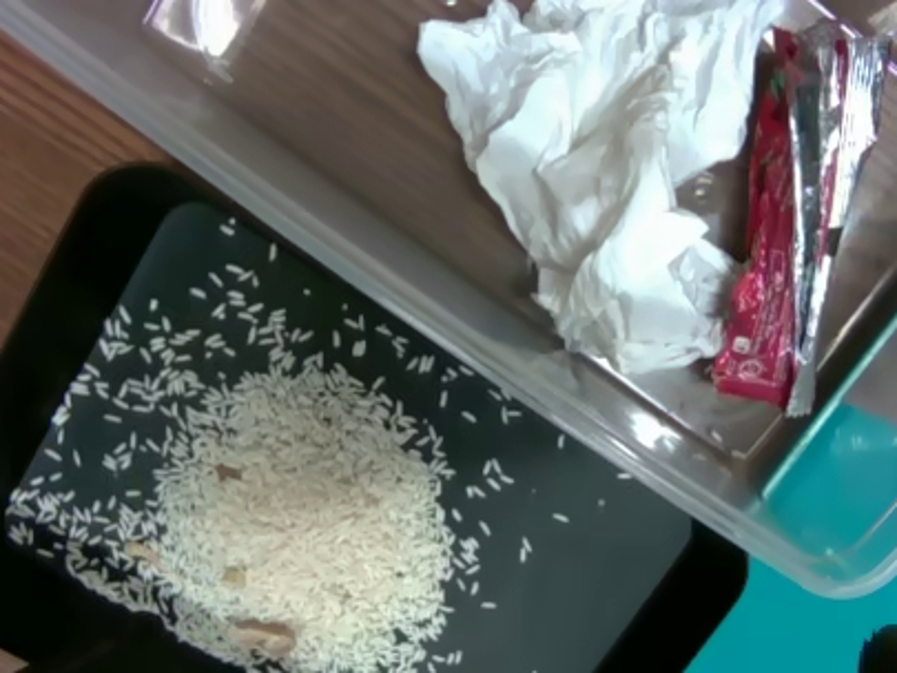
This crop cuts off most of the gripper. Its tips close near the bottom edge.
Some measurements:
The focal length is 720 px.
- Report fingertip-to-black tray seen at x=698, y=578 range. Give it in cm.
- 22.5cm
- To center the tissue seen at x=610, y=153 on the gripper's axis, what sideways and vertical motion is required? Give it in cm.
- 3.0cm right, 4.1cm up
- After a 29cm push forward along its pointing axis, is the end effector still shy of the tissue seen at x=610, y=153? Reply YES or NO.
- NO
